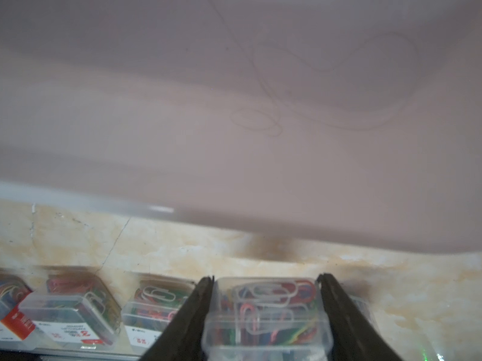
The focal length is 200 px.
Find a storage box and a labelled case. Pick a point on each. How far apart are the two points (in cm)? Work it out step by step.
Storage box: pixel (149, 311), depth ≈ 16.1 cm
Labelled case: pixel (266, 321), depth ≈ 7.3 cm
Gap in the image plane ≈ 10.6 cm
Depth gap = 16.1 - 7.3 = 8.8 cm
Straight-line distance = sqrt(gap in the image plane^2 + depth gap^2) = sqrt(10.6^2 + 8.8^2) = 13.8 cm
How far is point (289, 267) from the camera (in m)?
0.159
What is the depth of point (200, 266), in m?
0.165
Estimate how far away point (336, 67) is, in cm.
9.1
